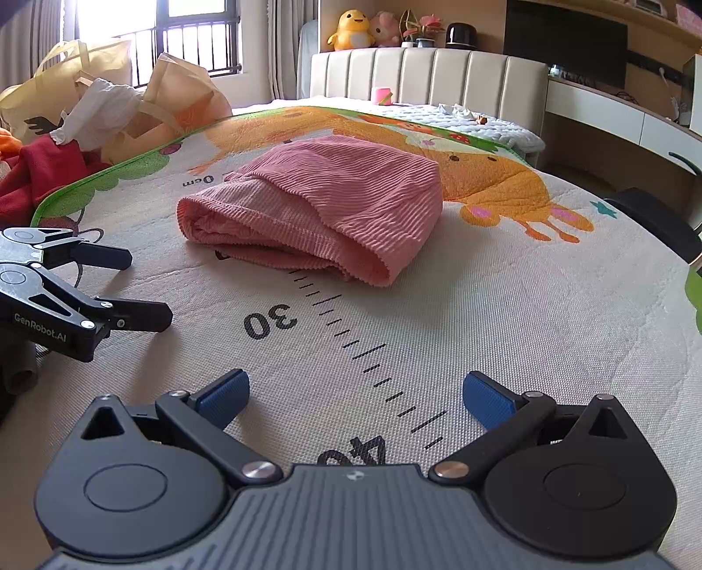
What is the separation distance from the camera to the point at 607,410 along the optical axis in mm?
71

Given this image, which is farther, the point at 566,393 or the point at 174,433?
the point at 566,393

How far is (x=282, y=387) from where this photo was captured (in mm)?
160

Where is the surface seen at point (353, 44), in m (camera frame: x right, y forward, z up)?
(-0.030, 1.600, 1.605)

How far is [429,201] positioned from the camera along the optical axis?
0.269m

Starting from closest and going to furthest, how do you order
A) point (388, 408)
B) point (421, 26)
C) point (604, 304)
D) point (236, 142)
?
point (388, 408) < point (604, 304) < point (236, 142) < point (421, 26)

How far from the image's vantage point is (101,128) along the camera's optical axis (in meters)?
0.469

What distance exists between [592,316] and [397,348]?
0.501ft

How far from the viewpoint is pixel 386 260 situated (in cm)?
20.2

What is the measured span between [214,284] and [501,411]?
0.205m

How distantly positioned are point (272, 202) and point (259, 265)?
0.049 m

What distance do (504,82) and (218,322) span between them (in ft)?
4.952

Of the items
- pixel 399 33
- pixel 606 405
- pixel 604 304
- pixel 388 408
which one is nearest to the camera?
pixel 606 405

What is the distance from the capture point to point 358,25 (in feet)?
5.034

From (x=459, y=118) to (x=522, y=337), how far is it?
120.1cm

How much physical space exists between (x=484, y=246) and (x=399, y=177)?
0.098m

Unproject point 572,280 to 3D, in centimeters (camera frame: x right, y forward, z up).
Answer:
(17.9, 23.3, 1.7)

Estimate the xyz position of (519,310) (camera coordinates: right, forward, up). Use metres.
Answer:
(0.110, 0.206, -0.007)

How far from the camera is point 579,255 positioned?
0.266 m

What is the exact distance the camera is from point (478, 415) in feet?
0.394

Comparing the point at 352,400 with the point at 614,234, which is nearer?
the point at 352,400

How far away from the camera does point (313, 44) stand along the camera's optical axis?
189.9 centimetres

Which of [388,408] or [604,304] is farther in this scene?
[604,304]
